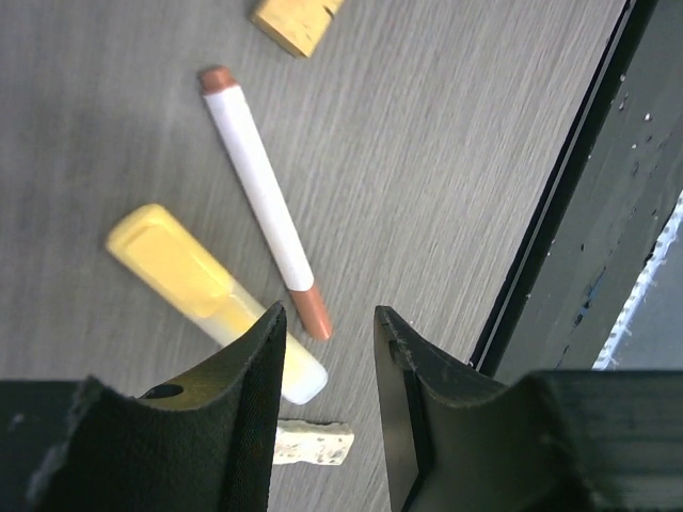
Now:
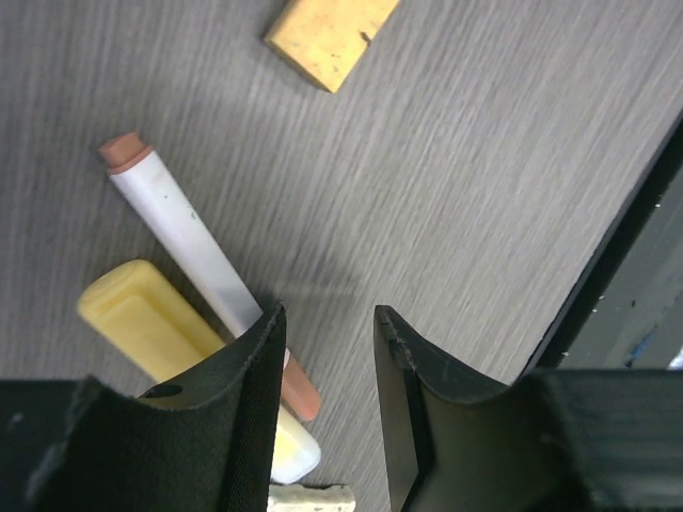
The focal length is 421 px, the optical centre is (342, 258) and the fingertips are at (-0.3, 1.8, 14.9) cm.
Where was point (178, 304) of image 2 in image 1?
[191, 240]
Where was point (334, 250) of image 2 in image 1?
[319, 193]
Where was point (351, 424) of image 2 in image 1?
[344, 360]
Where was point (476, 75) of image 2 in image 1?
[421, 45]
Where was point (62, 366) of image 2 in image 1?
[97, 298]
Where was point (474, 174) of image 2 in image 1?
[428, 128]
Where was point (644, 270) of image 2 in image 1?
[586, 215]
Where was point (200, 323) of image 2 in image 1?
[209, 258]
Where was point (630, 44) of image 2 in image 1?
[543, 18]
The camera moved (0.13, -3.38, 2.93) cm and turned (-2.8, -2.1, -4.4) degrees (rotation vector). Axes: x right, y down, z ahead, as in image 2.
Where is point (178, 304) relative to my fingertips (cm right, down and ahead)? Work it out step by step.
In image 1: (191, 240)
Lens distortion: small
Without the rotation = (191, 240) rotated by (2.8, 2.1, 4.4) degrees = (210, 209)
Parallax in y = 209 - 304 = -95 px
Pixels from centre = 209 - 258 = -49 px
Depth = (focal length * move down - pixels from centre * move ahead) / parallax = (421 * (-3.38) - (-49) * 2.93) / (-95) = (-1422.98 - (-143.57)) / (-95) = -1279.41 / (-95) = 13.5 cm
Right of the camera = (x - centre x) * depth / focal length = (178 - 342) * 13.5 / 421 = -5.3 cm
Down from the camera = (y - centre y) * depth / focal length = (304 - 258) * 13.5 / 421 = 1.5 cm
Offset = (right, down, depth) - fingertips = (-5.3, 1.5, 13.5) - (-0.3, 1.8, 14.9) = (-5.0, -0.3, -1.4) cm
Between the fingers? maybe
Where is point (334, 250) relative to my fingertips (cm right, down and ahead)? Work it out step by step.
In image 1: (319, 193)
Lens distortion: small
Without the rotation = (319, 193) rotated by (2.8, 2.1, 4.4) degrees = (340, 171)
Parallax in y = 171 - 250 = -79 px
Pixels from centre = 171 - 258 = -87 px
Depth = (focal length * move down - pixels from centre * move ahead) / parallax = (421 * (-3.38) - (-87) * 2.93) / (-79) = (-1422.98 - (-254.91)) / (-79) = -1168.07 / (-79) = 14.8 cm
Right of the camera = (x - centre x) * depth / focal length = (334 - 342) * 14.8 / 421 = -0.3 cm
Down from the camera = (y - centre y) * depth / focal length = (250 - 258) * 14.8 / 421 = -0.3 cm
Offset = (right, down, depth) - fingertips = (-0.3, -0.3, 14.8) - (-0.3, 1.8, 14.9) = (0.0, -2.1, -0.1) cm
Between the fingers? maybe
